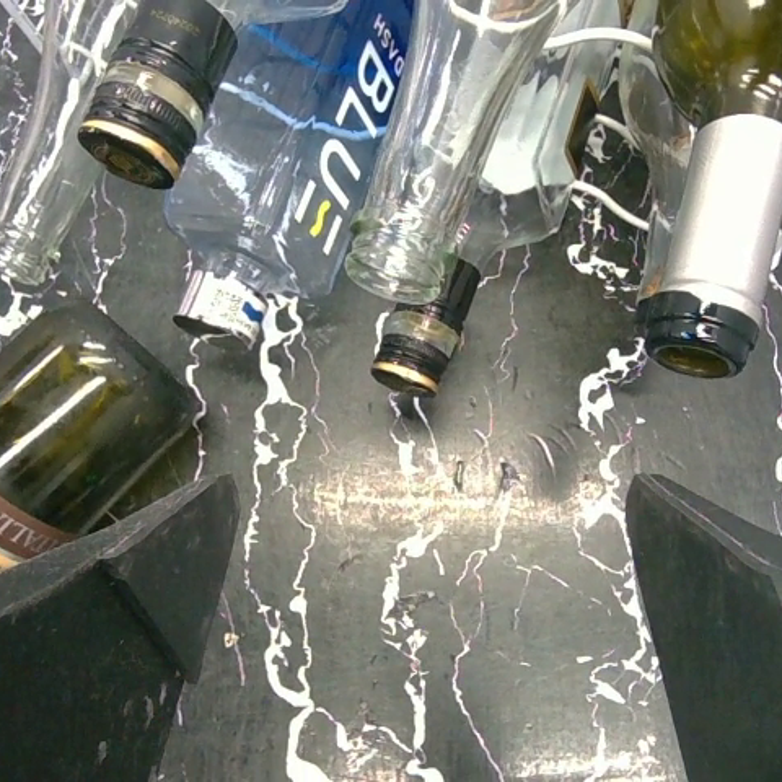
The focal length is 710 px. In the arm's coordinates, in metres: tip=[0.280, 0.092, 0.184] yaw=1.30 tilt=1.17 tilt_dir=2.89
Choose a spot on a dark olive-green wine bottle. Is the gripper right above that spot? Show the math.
Dark olive-green wine bottle: at (771, 64)
Where the gripper would land: (442, 554)
Error right in the image: about 0.094 m
Error up in the image: about 0.120 m
Image right, in the arm's axes = (cos(yaw), sin(yaw)) = (cos(1.30), sin(1.30)) = (0.267, 0.964)
Image up, in the arm's axes = (-sin(yaw), cos(yaw)) = (-0.964, 0.267)
Move = error right * image right + error up * image up = 0.094 * (0.267, 0.964) + 0.120 * (-0.964, 0.267) = (-0.091, 0.123) m
New position = tip + move = (0.280, 0.092) + (-0.091, 0.123) = (0.189, 0.215) m
Length of the move = sqrt((-0.091)^2 + 0.123^2) = 0.153 m
Lined up (within 0.02 m)? 0.153 >= 0.02, so no
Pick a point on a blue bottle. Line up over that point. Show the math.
Blue bottle: at (267, 194)
Where the gripper would land: (442, 554)
Error right in the image: about -0.067 m
Error up in the image: about 0.133 m
Image right, in the arm's axes = (cos(yaw), sin(yaw)) = (cos(1.30), sin(1.30)) = (0.267, 0.964)
Image up, in the arm's axes = (-sin(yaw), cos(yaw)) = (-0.964, 0.267)
Move = error right * image right + error up * image up = -0.067 * (0.267, 0.964) + 0.133 * (-0.964, 0.267) = (-0.146, -0.029) m
New position = tip + move = (0.280, 0.092) + (-0.146, -0.029) = (0.134, 0.063) m
Length of the move = sqrt((-0.146)^2 + (-0.029)^2) = 0.149 m
Lined up already (within 0.02 m)? 0.149 >= 0.02, so no
